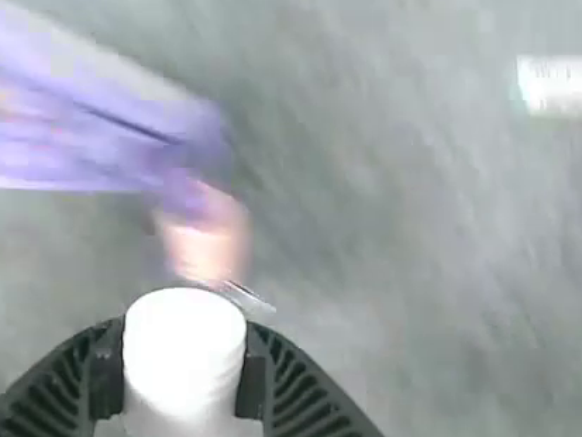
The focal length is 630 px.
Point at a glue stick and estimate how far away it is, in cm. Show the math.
Location: (185, 334)
Edges: (126, 430), (229, 432)
Apparent span = sqrt((229 - 126)^2 + (432 - 430)^2) = 103 px
Physical span: about 2.0 cm
Depth = focal length * physical span / apparent span = 630 * 2.0 / 103 = 12.2 cm
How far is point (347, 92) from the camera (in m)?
0.32
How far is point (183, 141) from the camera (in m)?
0.32
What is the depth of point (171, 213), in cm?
31.1
